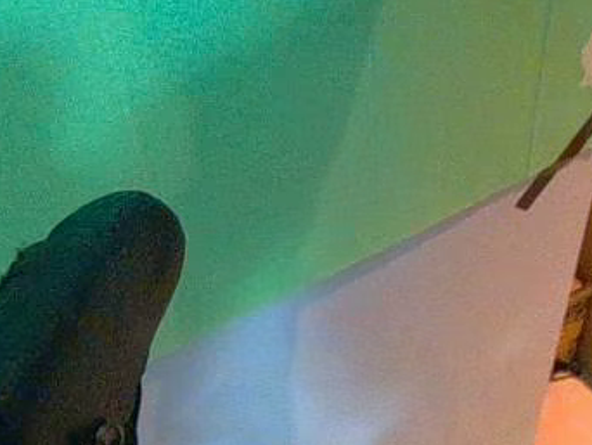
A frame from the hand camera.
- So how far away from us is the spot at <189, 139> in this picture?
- about 30.1 cm
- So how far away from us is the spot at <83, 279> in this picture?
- about 7.6 cm
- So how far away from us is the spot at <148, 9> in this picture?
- about 25.9 cm
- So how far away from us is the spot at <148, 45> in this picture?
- about 26.7 cm
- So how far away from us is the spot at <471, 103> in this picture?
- about 37.8 cm
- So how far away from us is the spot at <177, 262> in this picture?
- about 10.6 cm
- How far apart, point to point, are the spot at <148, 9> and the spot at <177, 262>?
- about 17.8 cm
